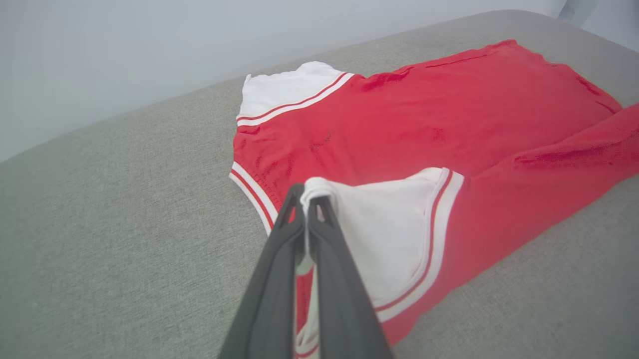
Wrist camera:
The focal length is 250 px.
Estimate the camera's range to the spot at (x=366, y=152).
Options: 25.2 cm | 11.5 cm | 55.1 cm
25.2 cm
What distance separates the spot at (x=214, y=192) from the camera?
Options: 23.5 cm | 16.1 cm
23.5 cm
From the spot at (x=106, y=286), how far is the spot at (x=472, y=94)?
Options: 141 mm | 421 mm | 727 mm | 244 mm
421 mm
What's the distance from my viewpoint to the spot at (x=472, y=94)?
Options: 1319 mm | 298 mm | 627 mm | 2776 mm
298 mm
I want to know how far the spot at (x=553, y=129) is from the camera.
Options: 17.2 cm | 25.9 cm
25.9 cm
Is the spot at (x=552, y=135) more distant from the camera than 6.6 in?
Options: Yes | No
Yes
